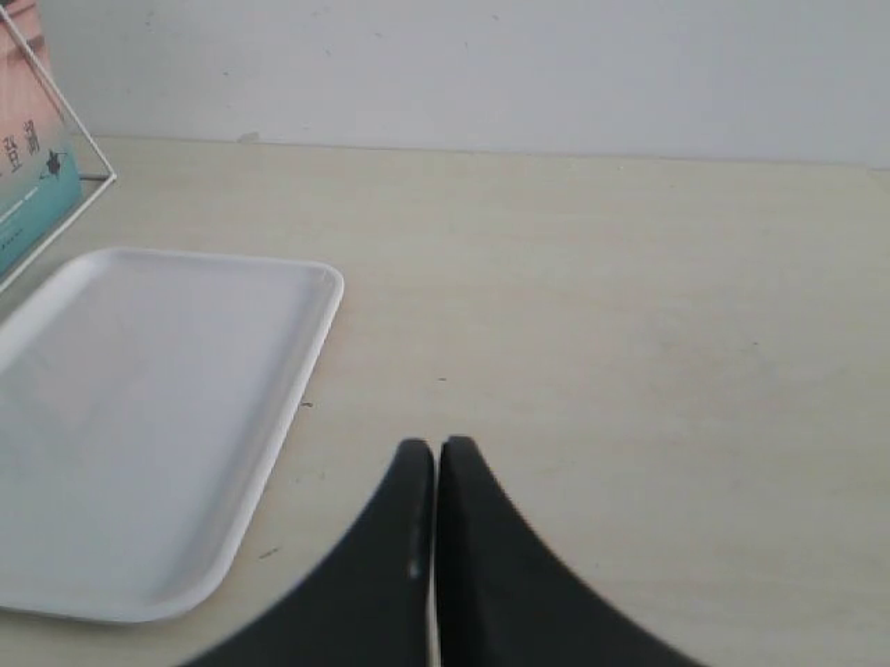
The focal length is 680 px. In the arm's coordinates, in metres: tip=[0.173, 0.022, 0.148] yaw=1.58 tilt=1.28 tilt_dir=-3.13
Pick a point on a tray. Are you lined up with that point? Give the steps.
Tray: pixel (141, 416)
Where the gripper would land if lowered vertically: below the image
Offset right in the image ≈ -0.162 m
Offset up in the image ≈ 0.186 m
Image right, in the arm's axes = (cos(yaw), sin(yaw)) = (cos(1.58), sin(1.58)) = (-0.009, 1.000)
Image up, in the arm's axes = (-sin(yaw), cos(yaw)) = (-1.000, -0.009)
Move = offset right · image right + offset up · image up = -0.162 · (-0.009, 1.000) + 0.186 · (-1.000, -0.009) = (-0.185, -0.164) m
New position = tip + move = (0.173, 0.022) + (-0.185, -0.164) = (-0.012, -0.142) m
Distance to move = √((-0.185)² + (-0.164)²) = 0.247 m
Lined up (within 0.02 m)? 0.247 ≥ 0.02, so no
